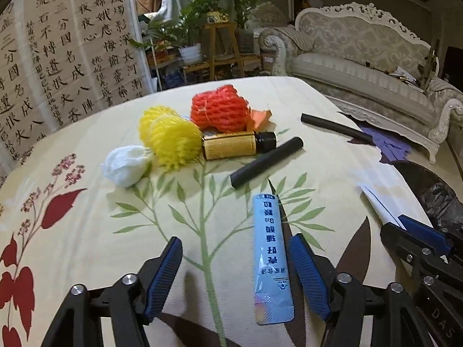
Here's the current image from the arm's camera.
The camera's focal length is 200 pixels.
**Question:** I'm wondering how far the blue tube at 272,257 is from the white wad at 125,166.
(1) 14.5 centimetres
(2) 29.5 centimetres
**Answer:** (1) 14.5 centimetres

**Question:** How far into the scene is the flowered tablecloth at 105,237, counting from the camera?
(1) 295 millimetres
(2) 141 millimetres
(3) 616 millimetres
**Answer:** (2) 141 millimetres

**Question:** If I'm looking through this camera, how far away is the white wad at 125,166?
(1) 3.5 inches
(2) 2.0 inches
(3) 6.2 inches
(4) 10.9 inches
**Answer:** (3) 6.2 inches

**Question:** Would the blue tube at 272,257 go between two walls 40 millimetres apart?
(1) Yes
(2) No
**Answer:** (1) Yes

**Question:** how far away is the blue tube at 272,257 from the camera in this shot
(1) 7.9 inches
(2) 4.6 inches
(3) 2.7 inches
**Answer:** (2) 4.6 inches

